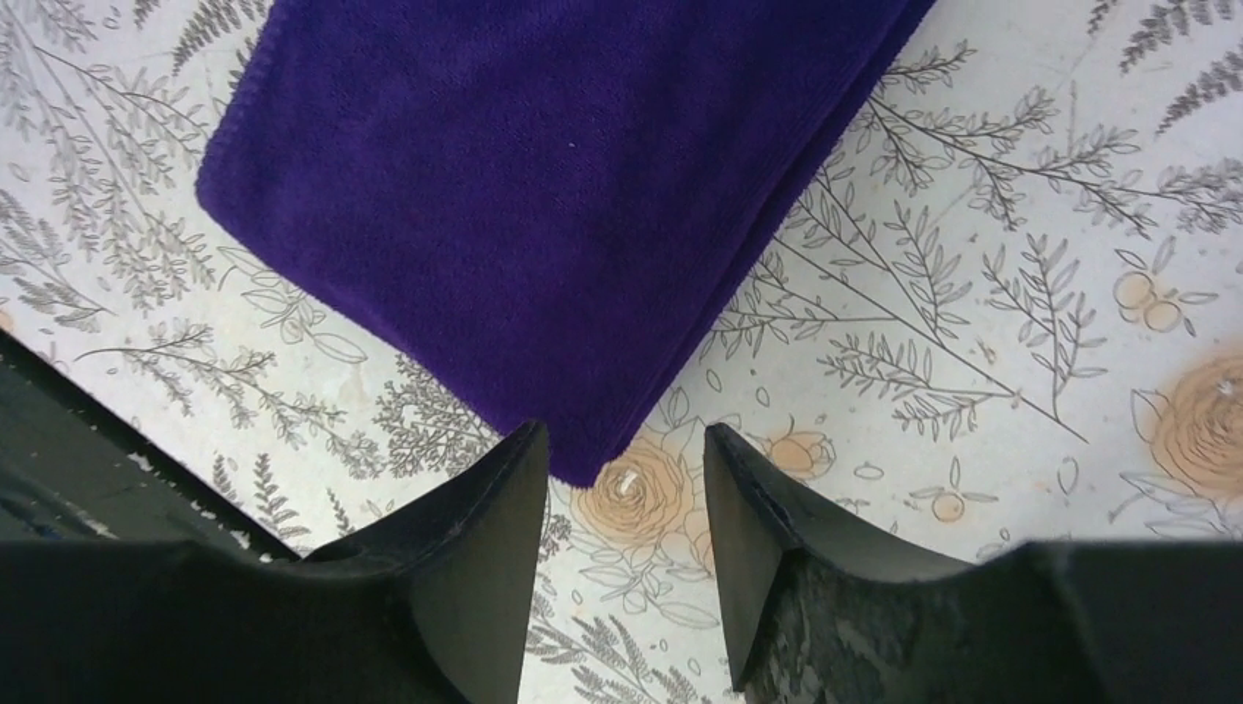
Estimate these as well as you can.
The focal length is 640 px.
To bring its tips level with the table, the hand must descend 52 millimeters.
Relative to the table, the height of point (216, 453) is 0 millimeters.
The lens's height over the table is 190 millimeters.
